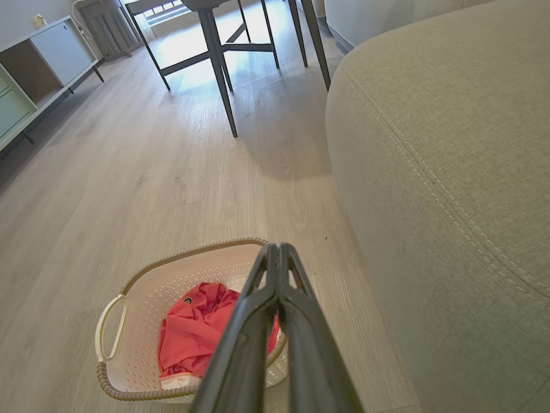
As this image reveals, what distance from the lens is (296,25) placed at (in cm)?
135.6

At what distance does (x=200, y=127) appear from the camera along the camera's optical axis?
1265mm

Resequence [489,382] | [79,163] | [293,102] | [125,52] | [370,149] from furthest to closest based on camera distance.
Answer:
[125,52] → [79,163] → [293,102] → [370,149] → [489,382]

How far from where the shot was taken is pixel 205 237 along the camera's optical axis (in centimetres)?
75.8

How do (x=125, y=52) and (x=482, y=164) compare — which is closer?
(x=482, y=164)

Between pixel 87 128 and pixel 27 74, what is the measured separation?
705 mm

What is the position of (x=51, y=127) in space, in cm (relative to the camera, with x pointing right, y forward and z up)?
(-161.6, 200.1, 57.0)

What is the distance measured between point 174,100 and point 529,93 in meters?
1.683

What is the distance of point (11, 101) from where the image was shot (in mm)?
1558

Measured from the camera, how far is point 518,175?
20.0 cm

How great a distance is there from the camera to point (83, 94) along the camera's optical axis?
241.5 cm

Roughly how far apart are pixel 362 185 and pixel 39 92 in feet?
8.330

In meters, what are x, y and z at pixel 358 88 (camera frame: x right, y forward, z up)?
(0.115, 0.386, 0.162)

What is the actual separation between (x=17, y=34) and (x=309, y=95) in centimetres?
249.4

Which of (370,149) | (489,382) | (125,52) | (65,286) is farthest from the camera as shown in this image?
(125,52)

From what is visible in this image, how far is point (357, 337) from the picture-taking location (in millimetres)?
481

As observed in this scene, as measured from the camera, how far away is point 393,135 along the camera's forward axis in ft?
0.990

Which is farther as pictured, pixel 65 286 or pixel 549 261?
pixel 65 286

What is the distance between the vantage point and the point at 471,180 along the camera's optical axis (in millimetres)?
221

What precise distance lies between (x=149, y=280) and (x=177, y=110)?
118.7 cm

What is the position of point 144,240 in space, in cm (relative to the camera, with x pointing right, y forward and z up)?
(-38.0, 82.3, -9.9)

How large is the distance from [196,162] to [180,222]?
0.991ft

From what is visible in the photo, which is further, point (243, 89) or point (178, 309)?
point (243, 89)
